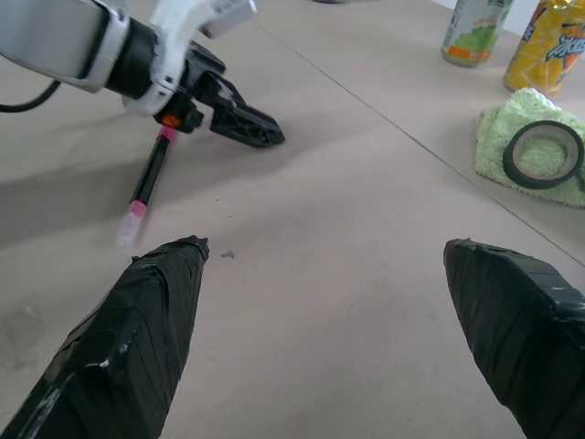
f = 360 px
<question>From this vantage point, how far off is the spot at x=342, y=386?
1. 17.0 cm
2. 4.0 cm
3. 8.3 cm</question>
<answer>1.</answer>
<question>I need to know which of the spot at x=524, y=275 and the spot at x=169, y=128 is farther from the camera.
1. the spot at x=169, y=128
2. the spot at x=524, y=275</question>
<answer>1.</answer>
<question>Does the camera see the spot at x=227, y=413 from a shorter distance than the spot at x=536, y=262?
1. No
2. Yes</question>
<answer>1.</answer>
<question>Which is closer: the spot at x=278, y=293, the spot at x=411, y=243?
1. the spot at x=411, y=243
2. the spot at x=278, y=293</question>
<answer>2.</answer>
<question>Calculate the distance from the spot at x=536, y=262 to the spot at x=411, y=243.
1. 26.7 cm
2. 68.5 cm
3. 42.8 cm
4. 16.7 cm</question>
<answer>4.</answer>
